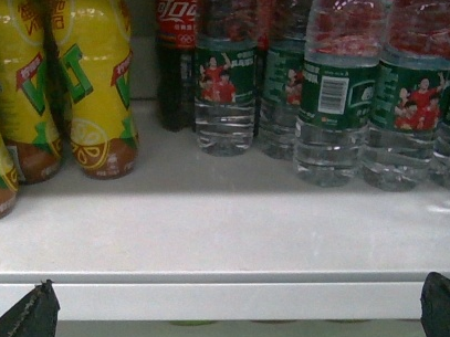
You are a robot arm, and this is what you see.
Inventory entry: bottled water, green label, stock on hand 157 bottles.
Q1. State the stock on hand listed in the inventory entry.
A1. 157 bottles

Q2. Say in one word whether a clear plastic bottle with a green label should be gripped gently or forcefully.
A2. Gently

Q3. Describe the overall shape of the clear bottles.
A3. Roughly cylindrical

Q4. Is the dark cola bottle near [177, 50] sitting left or right of the fingertips? Tell me briefly.
A4. Left.

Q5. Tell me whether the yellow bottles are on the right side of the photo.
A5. No, on the left

Q6. Forward distance along the gripper's pointing direction, fingertips to the dark cola bottle near [177, 50] (inches)? Tell me briefly.
A6. Estimated 17.0 inches.

